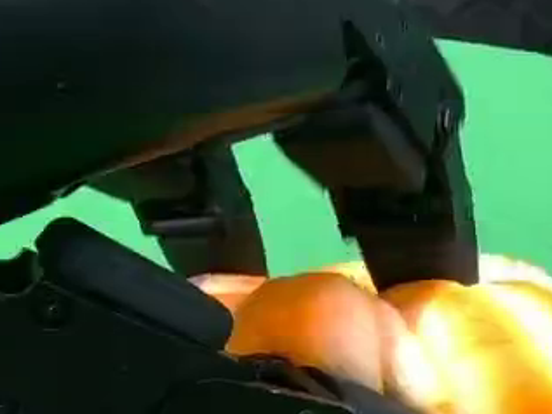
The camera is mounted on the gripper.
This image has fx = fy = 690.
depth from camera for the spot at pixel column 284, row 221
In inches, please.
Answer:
10.9 inches
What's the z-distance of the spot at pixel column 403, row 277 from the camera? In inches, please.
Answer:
5.5 inches
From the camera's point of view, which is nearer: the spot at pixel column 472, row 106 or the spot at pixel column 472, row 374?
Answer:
the spot at pixel column 472, row 374
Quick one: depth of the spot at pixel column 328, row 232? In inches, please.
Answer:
10.6 inches
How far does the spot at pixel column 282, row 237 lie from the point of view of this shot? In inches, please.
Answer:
10.5 inches
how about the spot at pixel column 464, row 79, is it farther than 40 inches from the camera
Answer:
no
